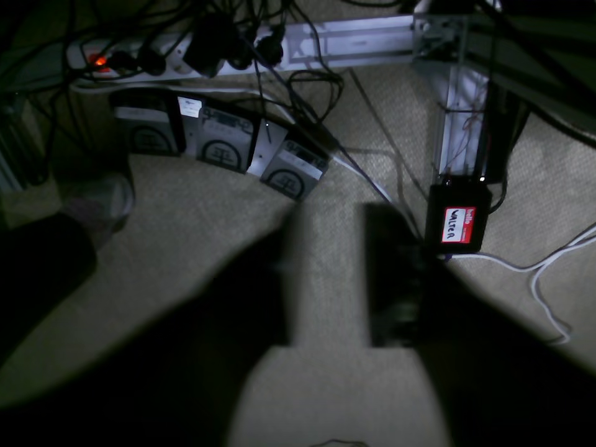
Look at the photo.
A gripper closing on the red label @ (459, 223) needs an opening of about 6cm.
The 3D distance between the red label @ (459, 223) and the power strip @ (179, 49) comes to 51cm.
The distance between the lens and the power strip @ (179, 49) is 45cm.
